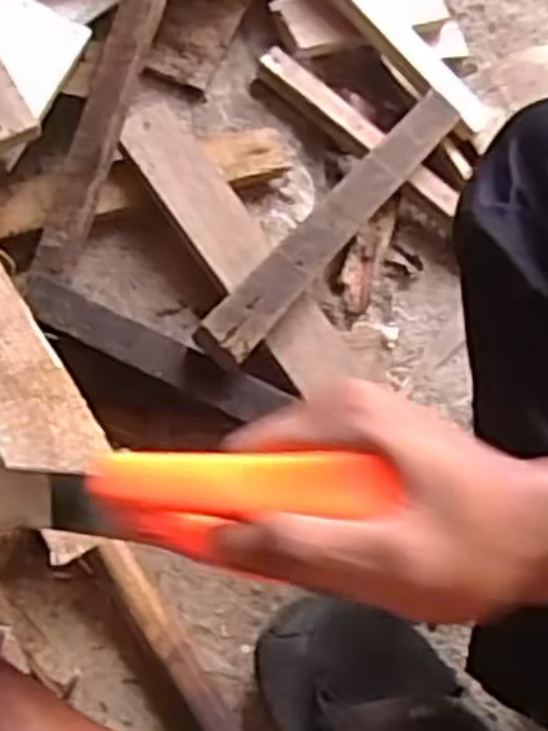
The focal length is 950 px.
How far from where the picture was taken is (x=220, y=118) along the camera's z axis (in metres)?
0.78

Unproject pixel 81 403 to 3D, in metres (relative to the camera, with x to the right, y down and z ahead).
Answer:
(-0.124, 0.024, 0.600)

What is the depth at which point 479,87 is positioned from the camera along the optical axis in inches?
34.08

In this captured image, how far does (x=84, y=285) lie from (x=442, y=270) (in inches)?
11.65

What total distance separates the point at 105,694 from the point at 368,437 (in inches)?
13.93

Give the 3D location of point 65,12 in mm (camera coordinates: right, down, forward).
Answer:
(-164, -279, 720)

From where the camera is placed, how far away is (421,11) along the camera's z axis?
34.02 inches

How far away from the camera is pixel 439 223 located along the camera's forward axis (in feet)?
2.68

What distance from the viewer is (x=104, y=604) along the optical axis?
2.003 feet

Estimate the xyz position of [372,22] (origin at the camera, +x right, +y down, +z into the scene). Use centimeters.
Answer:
(8.5, -30.2, 84.0)

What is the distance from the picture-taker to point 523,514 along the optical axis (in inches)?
12.75

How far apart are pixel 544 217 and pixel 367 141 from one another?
0.904 ft

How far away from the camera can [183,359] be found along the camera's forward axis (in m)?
0.64

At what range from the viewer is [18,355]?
60.0 centimetres

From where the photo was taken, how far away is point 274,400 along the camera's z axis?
64.6cm
